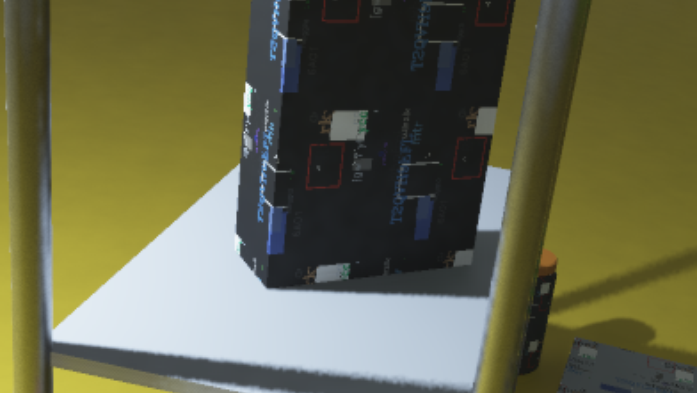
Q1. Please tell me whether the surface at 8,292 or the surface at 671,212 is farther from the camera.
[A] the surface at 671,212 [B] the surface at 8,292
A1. A

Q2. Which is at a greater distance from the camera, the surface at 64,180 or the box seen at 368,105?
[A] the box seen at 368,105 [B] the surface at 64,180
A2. B

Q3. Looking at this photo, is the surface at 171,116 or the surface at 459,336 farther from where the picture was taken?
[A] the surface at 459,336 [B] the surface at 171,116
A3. B

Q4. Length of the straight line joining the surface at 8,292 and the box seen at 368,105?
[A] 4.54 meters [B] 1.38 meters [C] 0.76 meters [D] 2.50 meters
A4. C

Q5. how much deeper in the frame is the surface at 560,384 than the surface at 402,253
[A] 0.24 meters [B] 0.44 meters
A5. B

